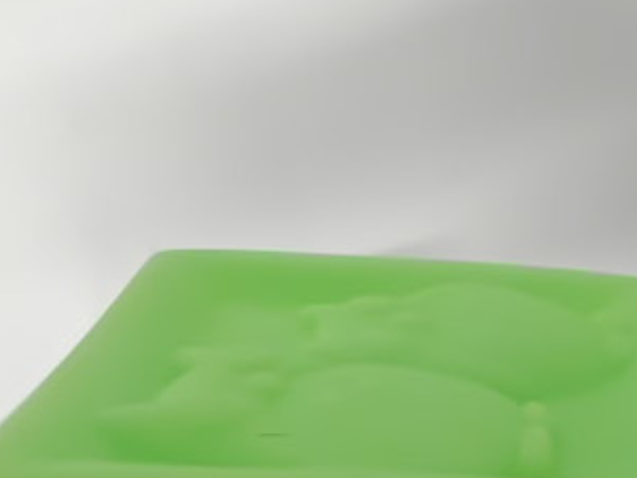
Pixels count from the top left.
What's the distance from my viewpoint to pixel x=286, y=47 (cm)? Answer in JSON.
=> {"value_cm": 23.2}
how far is it pixel x=147, y=214 to pixel x=394, y=159
I need it in cm. Answer in JSON.
=> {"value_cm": 5.6}
What's the depth of pixel x=555, y=7 in this frame (cm)? Answer in JSON.
=> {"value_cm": 22.4}
depth from camera for pixel x=15, y=119
I need it in cm. Answer in JSON.
=> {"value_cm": 24.1}
How far off is pixel x=542, y=235 from whoever took this picture (cm)? Answer in JSON.
=> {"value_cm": 23.6}
Report the depth value at pixel x=470, y=178. I need it in cm. Answer in JSON.
=> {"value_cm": 23.4}
